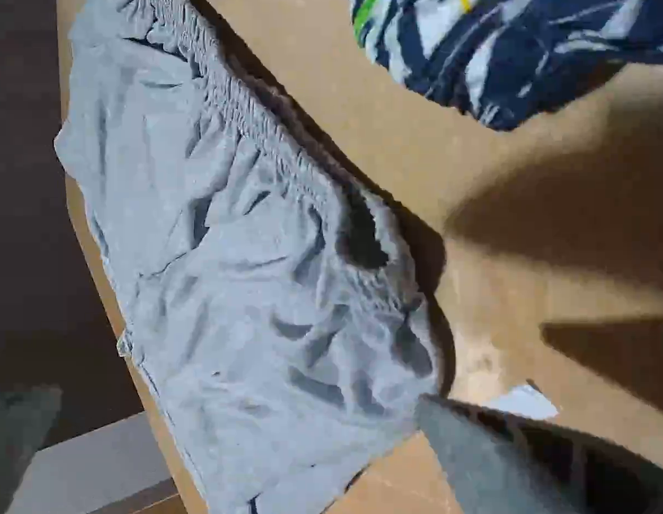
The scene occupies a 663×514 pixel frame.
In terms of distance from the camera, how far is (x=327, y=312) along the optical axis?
0.633 feet

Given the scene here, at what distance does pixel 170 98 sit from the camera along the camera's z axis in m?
0.27

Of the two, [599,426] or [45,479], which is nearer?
[599,426]

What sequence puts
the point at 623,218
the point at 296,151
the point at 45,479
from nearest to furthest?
the point at 623,218, the point at 296,151, the point at 45,479

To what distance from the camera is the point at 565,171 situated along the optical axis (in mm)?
126

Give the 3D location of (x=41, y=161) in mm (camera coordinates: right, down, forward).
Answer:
(-740, -249, 1276)

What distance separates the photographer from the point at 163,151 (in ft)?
1.05

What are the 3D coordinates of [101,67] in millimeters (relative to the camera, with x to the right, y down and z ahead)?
(-166, -140, 367)

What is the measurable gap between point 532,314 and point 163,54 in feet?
0.71

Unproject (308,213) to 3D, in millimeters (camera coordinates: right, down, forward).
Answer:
(-7, -16, 197)

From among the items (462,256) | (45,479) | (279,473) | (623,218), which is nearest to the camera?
(623,218)

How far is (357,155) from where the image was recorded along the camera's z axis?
0.18 m

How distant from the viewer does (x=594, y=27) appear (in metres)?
0.09

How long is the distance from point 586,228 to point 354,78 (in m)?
0.09

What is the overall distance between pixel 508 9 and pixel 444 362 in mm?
112

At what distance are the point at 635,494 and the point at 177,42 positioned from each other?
0.811 ft

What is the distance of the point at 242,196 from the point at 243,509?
10.13 inches

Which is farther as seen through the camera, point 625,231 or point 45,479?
point 45,479

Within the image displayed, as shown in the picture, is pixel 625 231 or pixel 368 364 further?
pixel 368 364

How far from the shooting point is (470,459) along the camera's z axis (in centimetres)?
9.6

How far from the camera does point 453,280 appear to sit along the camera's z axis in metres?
0.16

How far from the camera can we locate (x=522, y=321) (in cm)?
14.8

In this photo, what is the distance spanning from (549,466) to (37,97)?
1.31 m
